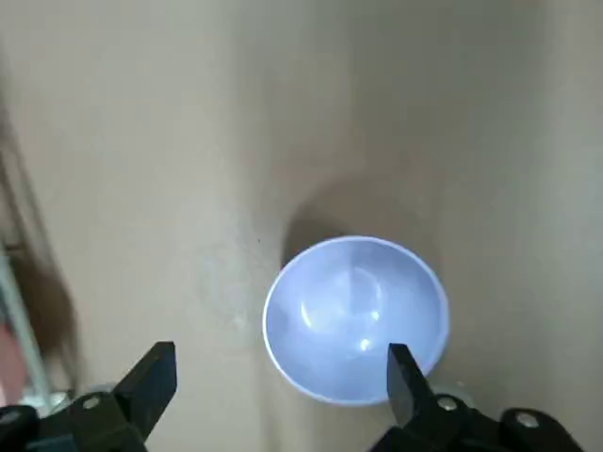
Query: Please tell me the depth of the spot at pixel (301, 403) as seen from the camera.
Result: Around 33.6 centimetres.
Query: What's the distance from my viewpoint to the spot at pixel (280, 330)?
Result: Around 29.4 centimetres.
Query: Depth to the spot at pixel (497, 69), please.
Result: Around 26.6 centimetres.
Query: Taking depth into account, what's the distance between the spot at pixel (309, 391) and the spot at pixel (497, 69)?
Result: Around 27.7 centimetres.
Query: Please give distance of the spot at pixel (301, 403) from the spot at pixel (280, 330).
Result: Around 9.2 centimetres.
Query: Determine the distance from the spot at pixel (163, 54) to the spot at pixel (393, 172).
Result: Around 19.4 centimetres.
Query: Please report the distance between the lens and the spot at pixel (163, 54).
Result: Around 26.7 centimetres.
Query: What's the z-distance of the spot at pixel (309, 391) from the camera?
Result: Around 27.6 centimetres.
